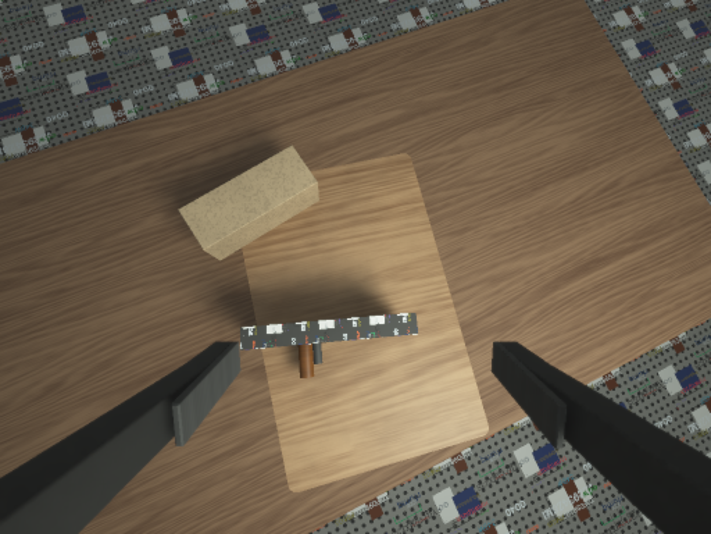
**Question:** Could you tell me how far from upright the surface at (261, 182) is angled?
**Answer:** 90°

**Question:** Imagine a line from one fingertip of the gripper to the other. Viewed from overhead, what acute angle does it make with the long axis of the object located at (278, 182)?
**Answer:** 34°

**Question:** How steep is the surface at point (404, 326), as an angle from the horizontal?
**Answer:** 0°

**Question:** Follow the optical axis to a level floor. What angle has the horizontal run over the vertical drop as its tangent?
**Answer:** 11°

